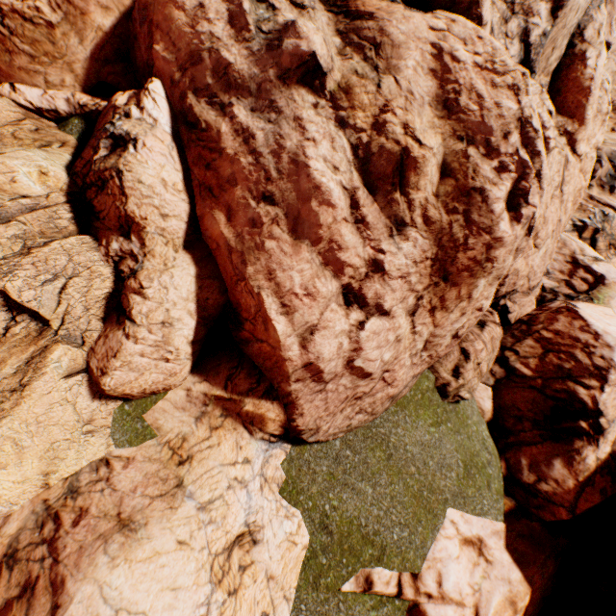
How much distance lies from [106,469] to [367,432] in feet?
15.7

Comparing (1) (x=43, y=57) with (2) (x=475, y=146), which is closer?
(2) (x=475, y=146)

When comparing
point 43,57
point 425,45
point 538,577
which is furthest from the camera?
point 538,577

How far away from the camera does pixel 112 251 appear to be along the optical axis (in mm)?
5465

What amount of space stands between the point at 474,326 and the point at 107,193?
28.0 feet

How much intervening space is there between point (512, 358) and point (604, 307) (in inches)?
158

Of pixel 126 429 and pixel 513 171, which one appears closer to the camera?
pixel 513 171

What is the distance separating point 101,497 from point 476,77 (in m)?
9.02

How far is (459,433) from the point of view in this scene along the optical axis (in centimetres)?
708

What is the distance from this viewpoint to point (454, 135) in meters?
5.12

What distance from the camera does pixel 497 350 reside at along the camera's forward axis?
8.54 metres

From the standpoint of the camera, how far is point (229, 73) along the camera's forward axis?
5160mm

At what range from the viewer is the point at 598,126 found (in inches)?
364

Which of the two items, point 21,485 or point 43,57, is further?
point 43,57

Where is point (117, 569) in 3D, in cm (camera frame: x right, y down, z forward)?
(-241, 332, 391)

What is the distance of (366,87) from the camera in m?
5.00

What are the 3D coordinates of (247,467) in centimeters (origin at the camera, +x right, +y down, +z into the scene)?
(-110, 291, 562)

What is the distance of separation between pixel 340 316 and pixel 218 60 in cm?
474

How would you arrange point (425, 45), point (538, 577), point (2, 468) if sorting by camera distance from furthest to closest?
point (538, 577) → point (425, 45) → point (2, 468)

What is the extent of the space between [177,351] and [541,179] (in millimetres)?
6935

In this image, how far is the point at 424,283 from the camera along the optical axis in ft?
17.8

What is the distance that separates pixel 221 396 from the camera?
5711mm

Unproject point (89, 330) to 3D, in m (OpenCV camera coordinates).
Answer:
(-3.77, 0.39, 5.32)
